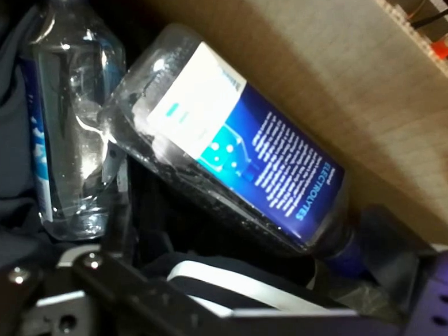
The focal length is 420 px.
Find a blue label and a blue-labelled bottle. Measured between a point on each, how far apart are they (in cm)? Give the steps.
Blue label: pixel (267, 161), depth ≈ 20.6 cm
Blue-labelled bottle: pixel (193, 123), depth ≈ 19.5 cm
Gap across the image ≈ 4.1 cm
Depth gap = 20.6 - 19.5 = 1.1 cm
Distance = √(gap across the image² + depth gap²) = √(4.1² + 1.1²) = 4.2 cm
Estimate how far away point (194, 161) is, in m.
0.199
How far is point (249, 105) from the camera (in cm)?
20.5
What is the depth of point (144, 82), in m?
0.198
